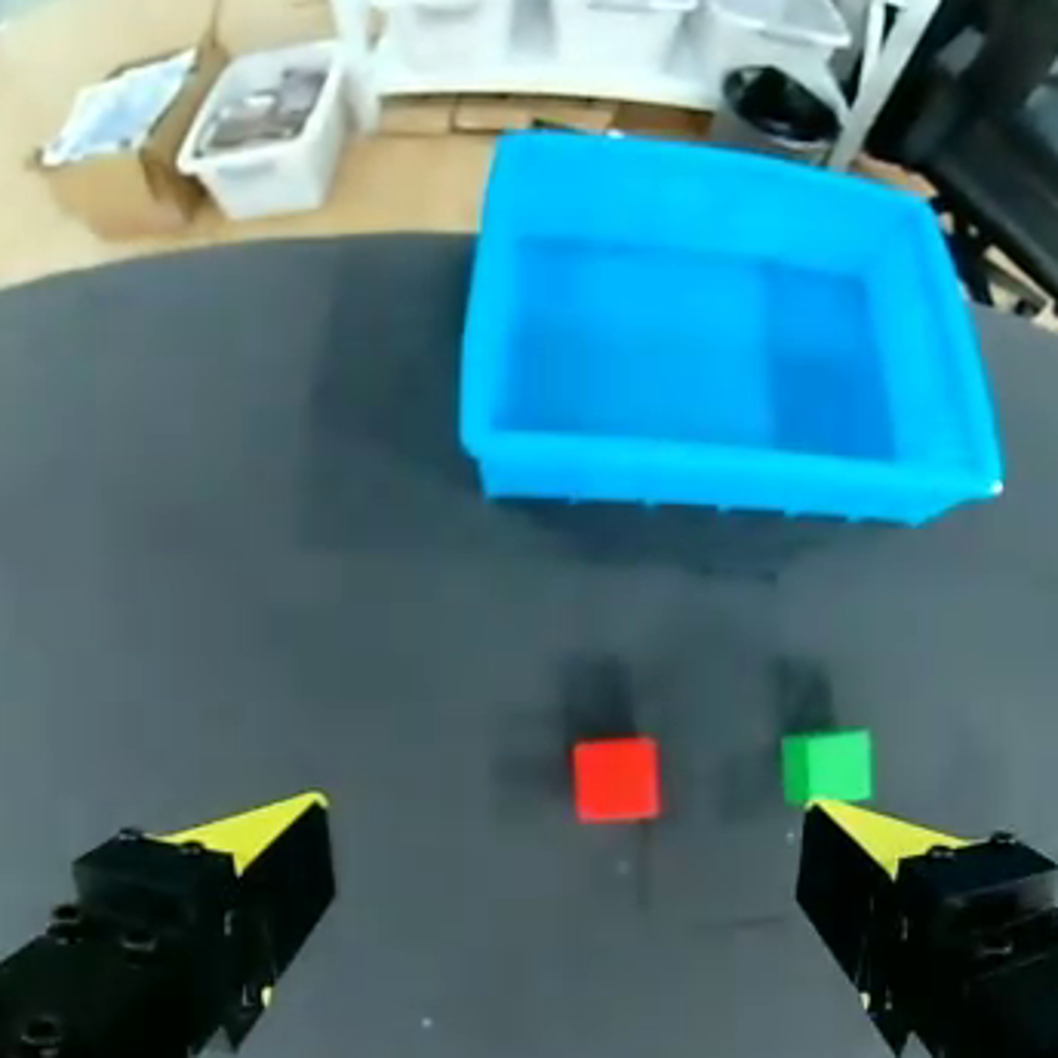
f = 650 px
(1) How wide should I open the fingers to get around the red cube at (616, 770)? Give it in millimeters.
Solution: That'd be about 31 millimeters.
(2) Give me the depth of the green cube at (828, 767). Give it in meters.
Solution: About 0.247 meters from the camera.
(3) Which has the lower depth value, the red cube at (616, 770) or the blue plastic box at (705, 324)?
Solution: The red cube is nearer the lens.
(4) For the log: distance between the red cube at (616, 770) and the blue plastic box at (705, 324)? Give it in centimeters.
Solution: Close to 22.4 centimeters.
